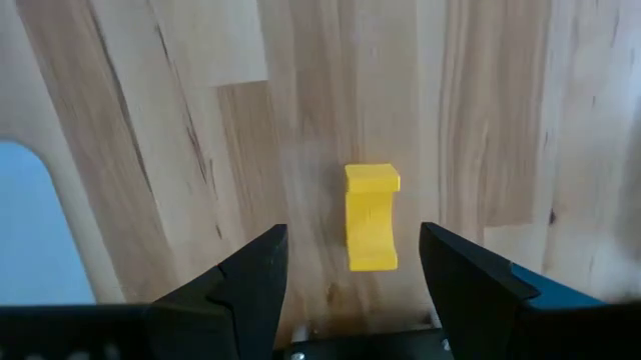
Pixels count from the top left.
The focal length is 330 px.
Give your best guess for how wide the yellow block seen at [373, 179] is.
about 27 millimetres
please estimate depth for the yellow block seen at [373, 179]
about 191 millimetres
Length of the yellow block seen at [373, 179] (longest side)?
about 66 millimetres
